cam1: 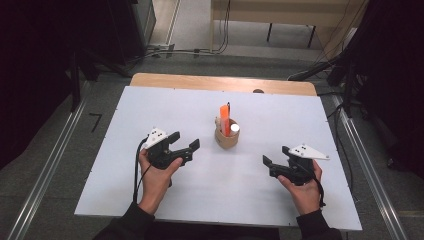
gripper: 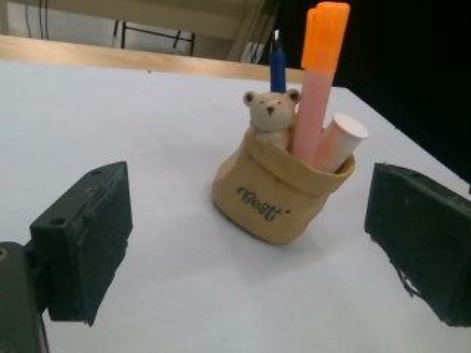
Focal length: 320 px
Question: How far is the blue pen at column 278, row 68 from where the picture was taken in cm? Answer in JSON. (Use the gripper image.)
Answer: {"estimate_cm": 23.2}

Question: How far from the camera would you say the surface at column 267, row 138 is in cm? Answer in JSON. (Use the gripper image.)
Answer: {"estimate_cm": 20.5}

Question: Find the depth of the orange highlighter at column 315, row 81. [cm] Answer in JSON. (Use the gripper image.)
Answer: {"estimate_cm": 18.5}

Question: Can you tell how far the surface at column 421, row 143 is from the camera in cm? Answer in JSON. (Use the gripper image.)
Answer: {"estimate_cm": 110.8}

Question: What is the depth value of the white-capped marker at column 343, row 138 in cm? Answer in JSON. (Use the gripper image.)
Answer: {"estimate_cm": 21.2}

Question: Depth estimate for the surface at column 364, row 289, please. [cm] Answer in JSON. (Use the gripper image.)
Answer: {"estimate_cm": 25.1}

